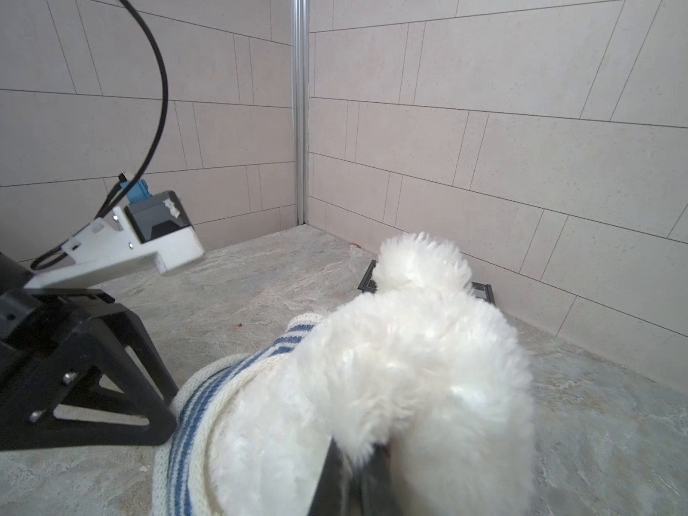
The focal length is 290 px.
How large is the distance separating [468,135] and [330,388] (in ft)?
1.967

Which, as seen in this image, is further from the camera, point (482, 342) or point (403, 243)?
point (403, 243)

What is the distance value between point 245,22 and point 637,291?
917mm

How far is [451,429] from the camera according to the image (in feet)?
0.275

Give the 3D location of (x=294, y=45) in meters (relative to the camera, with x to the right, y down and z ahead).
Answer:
(-0.128, -0.509, 0.786)

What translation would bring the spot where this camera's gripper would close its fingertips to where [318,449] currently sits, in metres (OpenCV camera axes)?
(-0.008, 0.002, 0.000)

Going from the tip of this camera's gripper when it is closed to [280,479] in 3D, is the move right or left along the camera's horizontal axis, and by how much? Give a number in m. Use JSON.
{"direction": "left", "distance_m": 0.022}

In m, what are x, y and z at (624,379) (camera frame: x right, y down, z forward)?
(0.441, 0.179, 0.438)

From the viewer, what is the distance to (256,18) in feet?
2.335

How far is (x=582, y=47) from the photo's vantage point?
43.8 centimetres

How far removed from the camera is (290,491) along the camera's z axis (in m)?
0.092

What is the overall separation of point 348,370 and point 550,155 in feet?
1.846

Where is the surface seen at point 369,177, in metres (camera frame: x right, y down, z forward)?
(0.064, -0.191, 0.763)

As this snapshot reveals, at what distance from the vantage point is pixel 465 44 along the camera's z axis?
541 millimetres

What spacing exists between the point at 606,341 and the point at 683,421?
0.438 ft

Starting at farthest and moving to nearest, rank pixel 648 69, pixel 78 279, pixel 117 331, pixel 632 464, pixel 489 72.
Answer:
pixel 489 72 → pixel 648 69 → pixel 632 464 → pixel 117 331 → pixel 78 279

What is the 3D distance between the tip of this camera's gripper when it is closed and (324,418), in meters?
0.010

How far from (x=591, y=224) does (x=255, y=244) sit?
0.703 meters

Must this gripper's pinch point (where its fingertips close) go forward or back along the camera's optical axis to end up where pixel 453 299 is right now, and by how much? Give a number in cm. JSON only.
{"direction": "forward", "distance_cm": 2.1}

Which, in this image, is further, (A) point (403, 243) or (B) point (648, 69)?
(B) point (648, 69)

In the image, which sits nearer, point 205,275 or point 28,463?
point 28,463

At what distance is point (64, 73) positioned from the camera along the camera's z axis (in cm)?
52.4

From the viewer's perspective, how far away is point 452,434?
8.3 centimetres

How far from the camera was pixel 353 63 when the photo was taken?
71.2cm

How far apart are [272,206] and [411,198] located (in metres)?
0.424

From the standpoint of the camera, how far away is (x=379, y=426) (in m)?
0.082

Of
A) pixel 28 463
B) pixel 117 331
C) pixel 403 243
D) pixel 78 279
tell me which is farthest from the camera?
pixel 28 463
